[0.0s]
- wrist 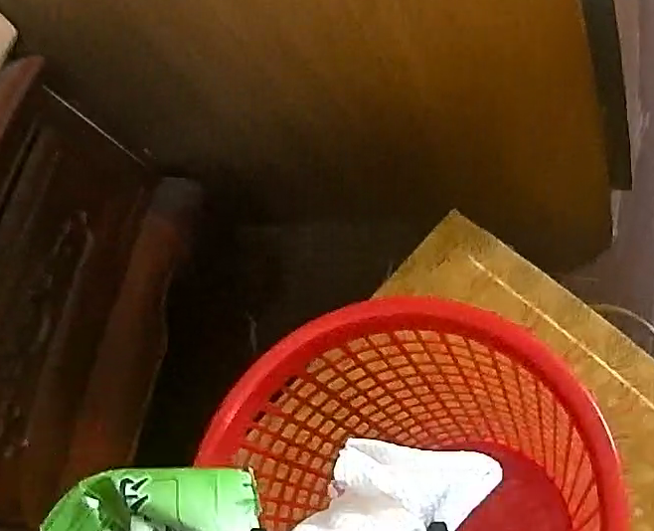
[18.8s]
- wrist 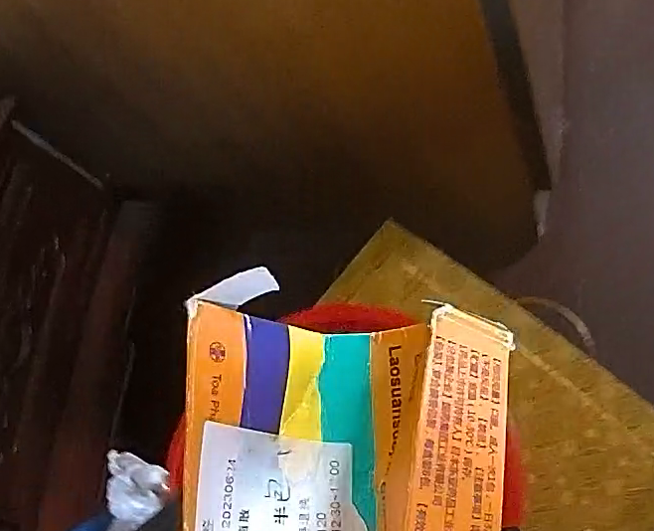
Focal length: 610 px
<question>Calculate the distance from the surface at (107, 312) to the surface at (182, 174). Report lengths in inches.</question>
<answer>About 7.5 inches.</answer>
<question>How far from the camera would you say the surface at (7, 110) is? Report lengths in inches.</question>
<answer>About 19.2 inches.</answer>
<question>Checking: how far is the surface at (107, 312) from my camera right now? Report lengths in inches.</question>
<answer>About 23.9 inches.</answer>
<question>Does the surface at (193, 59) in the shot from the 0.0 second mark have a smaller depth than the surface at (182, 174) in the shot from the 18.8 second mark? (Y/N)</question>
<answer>Y.</answer>
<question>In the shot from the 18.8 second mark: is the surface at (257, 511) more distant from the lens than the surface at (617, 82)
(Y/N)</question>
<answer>N.</answer>
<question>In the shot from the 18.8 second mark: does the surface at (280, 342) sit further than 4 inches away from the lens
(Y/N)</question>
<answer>Y.</answer>
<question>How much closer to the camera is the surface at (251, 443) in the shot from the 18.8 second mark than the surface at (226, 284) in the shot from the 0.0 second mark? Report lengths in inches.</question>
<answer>26.9 inches.</answer>
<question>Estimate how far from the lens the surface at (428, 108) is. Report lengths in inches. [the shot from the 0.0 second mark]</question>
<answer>About 19.3 inches.</answer>
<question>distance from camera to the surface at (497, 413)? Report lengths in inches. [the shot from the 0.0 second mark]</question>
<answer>About 13.7 inches.</answer>
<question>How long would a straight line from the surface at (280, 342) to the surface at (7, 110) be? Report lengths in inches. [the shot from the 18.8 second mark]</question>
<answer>About 19.1 inches.</answer>
